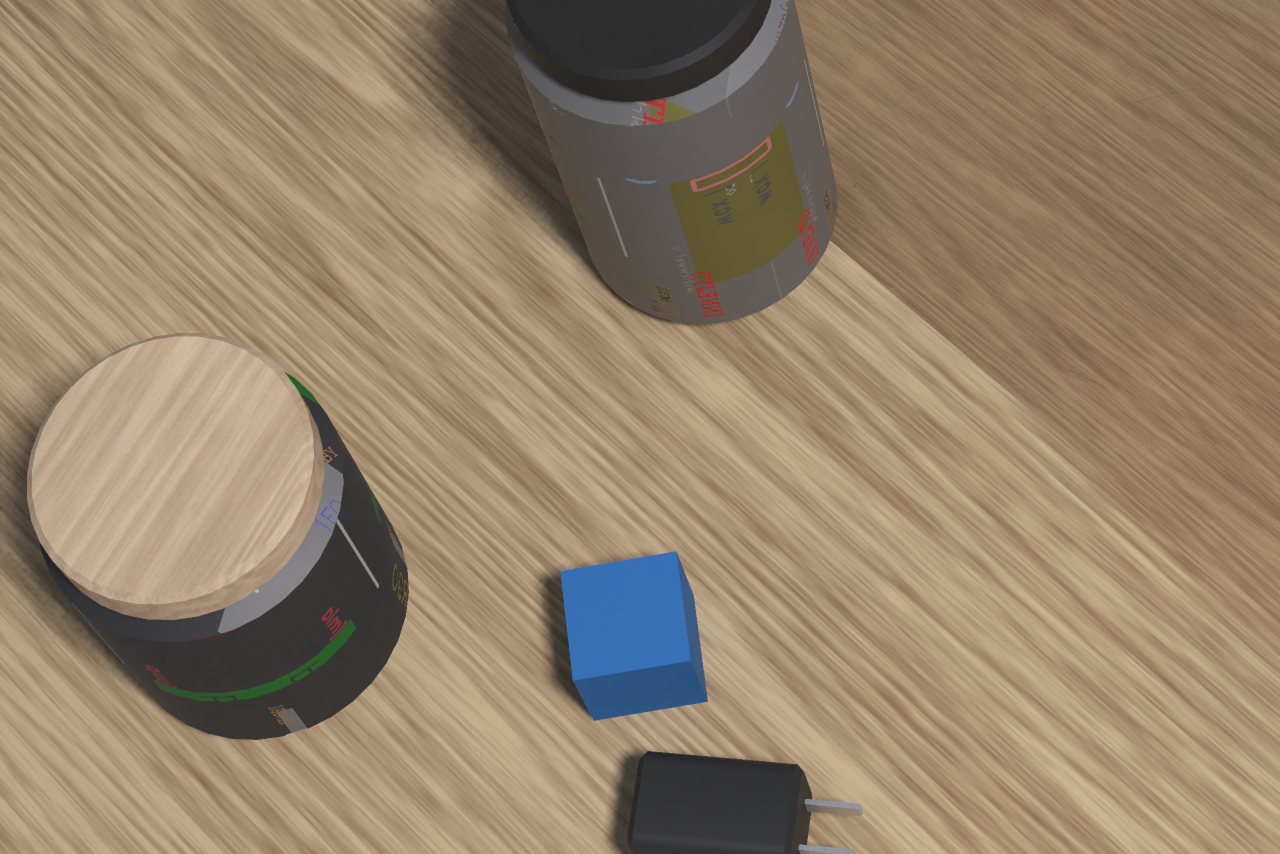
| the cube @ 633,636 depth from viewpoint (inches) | 35.5 |
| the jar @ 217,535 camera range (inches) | 33.7 |
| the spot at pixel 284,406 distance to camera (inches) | 34.1 |
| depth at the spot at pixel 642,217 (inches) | 35.9 |
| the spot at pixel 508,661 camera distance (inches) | 37.0 |
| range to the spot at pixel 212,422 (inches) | 34.2 |
